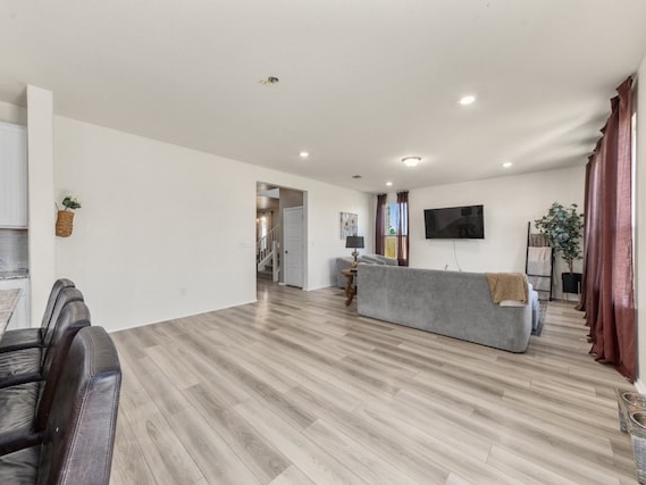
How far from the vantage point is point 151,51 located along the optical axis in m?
2.13

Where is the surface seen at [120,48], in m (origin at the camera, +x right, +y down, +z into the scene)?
(-1.49, -1.43, 2.10)

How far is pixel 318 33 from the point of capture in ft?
6.40

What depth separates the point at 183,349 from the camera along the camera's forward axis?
3.07 metres

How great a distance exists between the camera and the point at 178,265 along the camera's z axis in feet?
13.9

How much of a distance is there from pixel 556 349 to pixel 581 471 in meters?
1.99

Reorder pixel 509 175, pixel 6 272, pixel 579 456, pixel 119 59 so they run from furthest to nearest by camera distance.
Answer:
pixel 509 175
pixel 6 272
pixel 119 59
pixel 579 456

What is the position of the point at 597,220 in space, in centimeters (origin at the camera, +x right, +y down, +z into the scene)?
(360, -28, 368)

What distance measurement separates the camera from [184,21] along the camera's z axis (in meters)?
1.85

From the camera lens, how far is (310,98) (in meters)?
2.81

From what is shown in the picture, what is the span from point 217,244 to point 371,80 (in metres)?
3.42

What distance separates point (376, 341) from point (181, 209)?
3327 mm

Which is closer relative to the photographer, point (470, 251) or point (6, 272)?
point (6, 272)

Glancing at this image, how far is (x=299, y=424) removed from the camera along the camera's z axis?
1872 millimetres

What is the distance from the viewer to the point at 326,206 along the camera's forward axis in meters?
6.87

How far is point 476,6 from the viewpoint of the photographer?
5.61 feet

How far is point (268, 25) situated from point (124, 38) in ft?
3.41

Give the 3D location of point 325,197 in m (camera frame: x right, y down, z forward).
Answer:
(0.06, -1.10, 6.83)

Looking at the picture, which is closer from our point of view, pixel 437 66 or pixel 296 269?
pixel 437 66

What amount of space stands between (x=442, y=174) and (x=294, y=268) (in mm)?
3989

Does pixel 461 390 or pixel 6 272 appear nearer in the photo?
pixel 461 390

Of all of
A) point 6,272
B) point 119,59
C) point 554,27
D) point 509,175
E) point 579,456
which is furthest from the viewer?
point 509,175

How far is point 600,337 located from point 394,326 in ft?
6.87
